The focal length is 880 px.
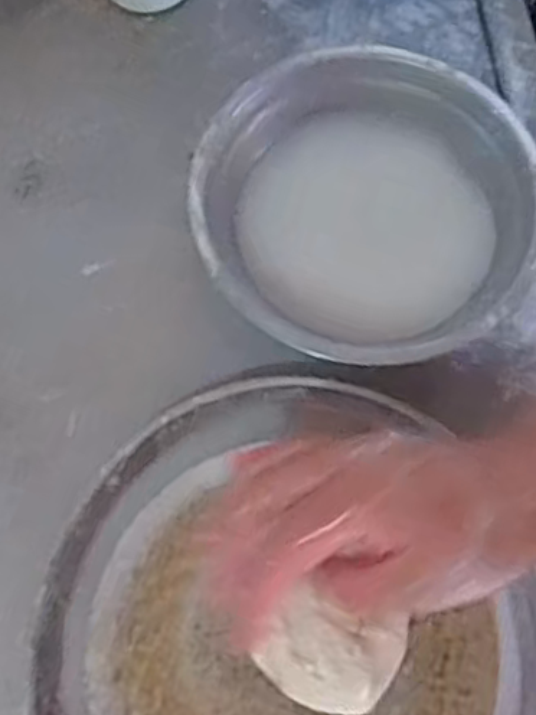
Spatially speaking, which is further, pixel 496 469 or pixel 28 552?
pixel 28 552

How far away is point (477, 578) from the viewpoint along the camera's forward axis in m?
0.35

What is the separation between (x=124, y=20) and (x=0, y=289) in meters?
0.21

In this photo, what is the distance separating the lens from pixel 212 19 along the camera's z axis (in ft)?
1.93

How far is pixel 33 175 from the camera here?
54.9 cm

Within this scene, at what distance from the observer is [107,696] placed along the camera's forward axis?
442mm

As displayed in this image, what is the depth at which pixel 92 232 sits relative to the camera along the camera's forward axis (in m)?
0.53

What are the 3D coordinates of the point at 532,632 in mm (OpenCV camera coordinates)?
(126, 125, 453)

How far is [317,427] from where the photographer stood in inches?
19.06

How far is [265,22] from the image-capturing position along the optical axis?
591mm

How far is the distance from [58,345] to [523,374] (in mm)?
263

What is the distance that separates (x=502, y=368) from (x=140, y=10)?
13.34 inches

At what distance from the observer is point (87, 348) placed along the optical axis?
51.2 cm

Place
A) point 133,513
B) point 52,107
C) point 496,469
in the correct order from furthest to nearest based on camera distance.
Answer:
point 52,107 > point 133,513 > point 496,469

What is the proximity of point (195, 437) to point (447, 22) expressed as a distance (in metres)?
0.33

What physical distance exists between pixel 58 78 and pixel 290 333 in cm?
26.0

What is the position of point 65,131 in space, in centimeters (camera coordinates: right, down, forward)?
(-13.2, -14.7, 56.1)

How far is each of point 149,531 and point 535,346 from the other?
0.762ft

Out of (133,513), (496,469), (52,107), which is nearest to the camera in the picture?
(496,469)

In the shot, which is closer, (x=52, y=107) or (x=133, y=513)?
(x=133, y=513)

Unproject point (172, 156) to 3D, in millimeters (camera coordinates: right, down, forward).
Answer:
(-62, -130, 557)

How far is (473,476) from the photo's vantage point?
35.6 centimetres
